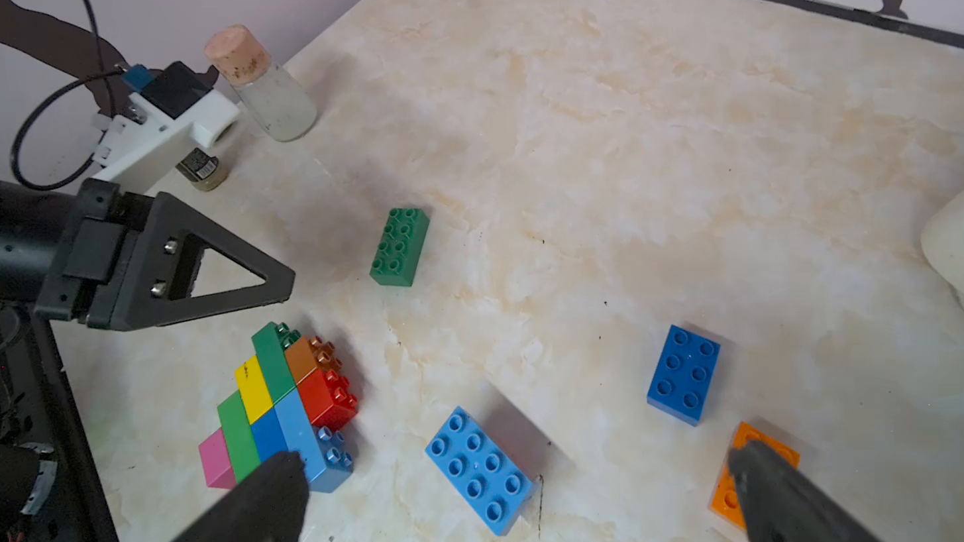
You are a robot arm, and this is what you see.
Q1. Could a small rightward step, from the camera's view, help line the gripper up with the orange brick at (723, 505)?
A1. Yes.

Q2. Which vertical edge of the frame is the closest one to the blue six-stud brick at (688, 359), right or left?
A2. Right.

Q3. Would a sideways shift to the camera's right take the gripper away from or toward the blue six-stud brick at (688, 359)?
A3. Toward.

